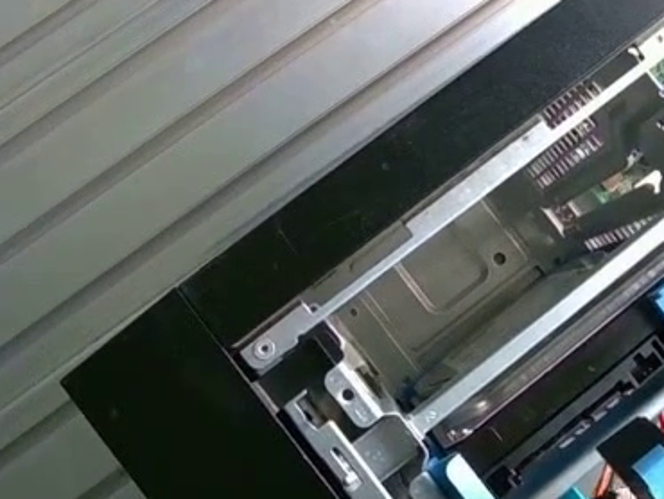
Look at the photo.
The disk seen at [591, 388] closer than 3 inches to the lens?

No.

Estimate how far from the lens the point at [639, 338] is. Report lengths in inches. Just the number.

7

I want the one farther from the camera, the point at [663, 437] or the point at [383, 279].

point at [383, 279]

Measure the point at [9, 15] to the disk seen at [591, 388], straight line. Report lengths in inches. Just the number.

13

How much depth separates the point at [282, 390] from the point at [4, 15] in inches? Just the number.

8

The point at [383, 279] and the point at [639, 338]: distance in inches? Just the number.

7

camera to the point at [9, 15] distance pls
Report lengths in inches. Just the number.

14

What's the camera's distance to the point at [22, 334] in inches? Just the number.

14

